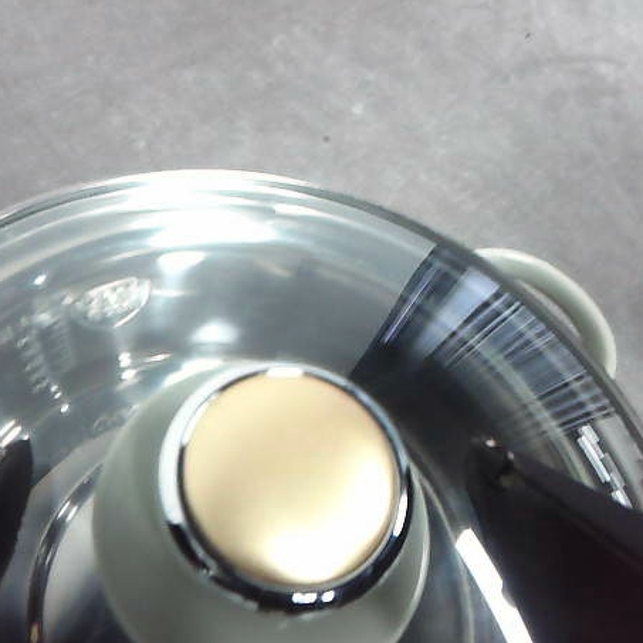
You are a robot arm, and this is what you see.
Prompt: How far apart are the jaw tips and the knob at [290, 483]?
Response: Roughly 0.019 metres

